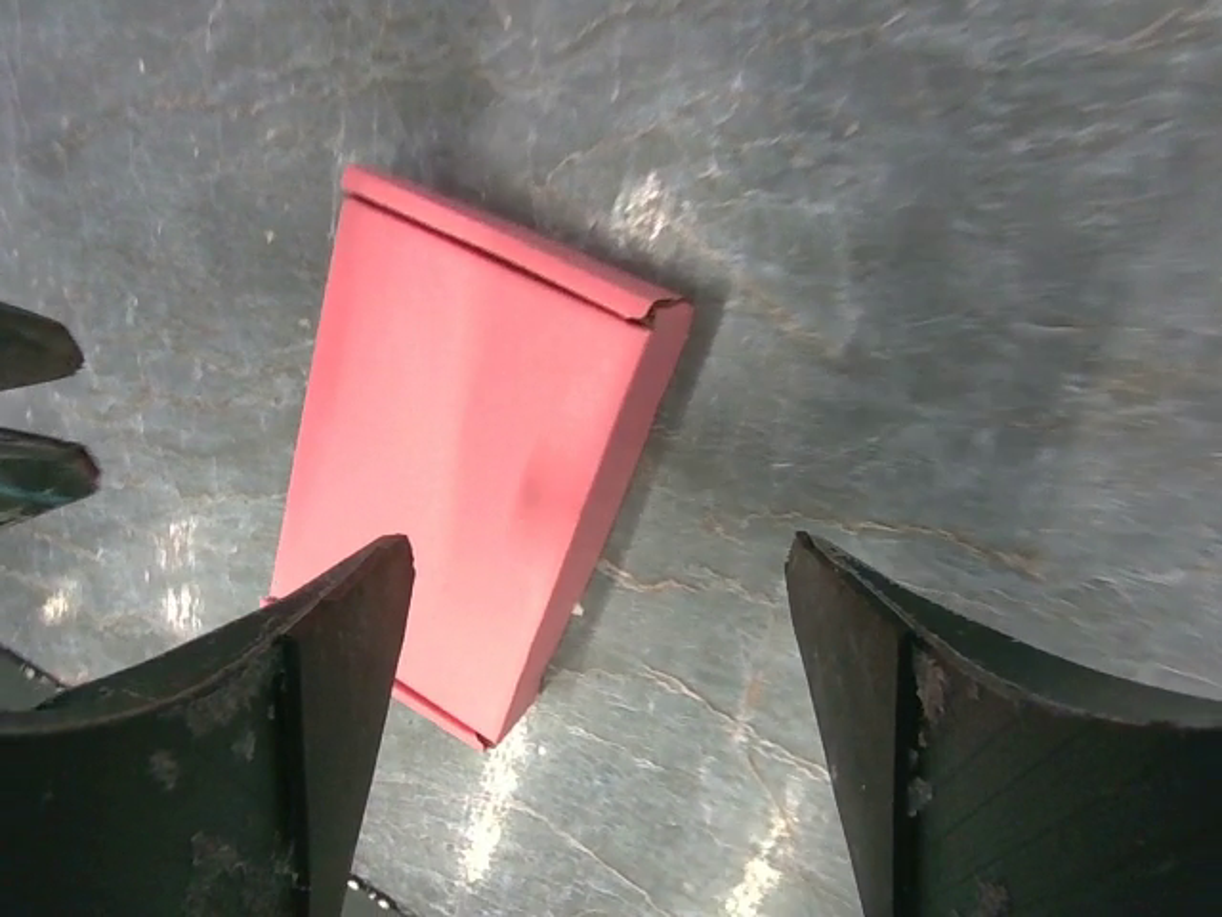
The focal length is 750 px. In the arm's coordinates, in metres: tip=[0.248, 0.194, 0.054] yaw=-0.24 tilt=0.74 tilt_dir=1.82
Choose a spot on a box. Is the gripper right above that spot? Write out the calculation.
Box: pixel (489, 373)
Where the gripper would land: (664, 493)
Error right in the picture ~ -0.034 m
Error up in the picture ~ 0.032 m
Picture right, in the arm's axes = (cos(yaw), sin(yaw)) = (cos(-0.24), sin(-0.24)) = (0.971, -0.238)
Picture up, in the arm's axes = (-sin(yaw), cos(yaw)) = (0.238, 0.971)
Move = error right * picture right + error up * picture up = -0.034 * (0.971, -0.238) + 0.032 * (0.238, 0.971) = (-0.025, 0.039) m
Goal = tip + move = (0.248, 0.194) + (-0.025, 0.039) = (0.223, 0.233) m
Distance to move = sqrt((-0.025)**2 + 0.039**2) = 0.046 m
Lined up (within 0.02 m)? 0.046 >= 0.02, so no
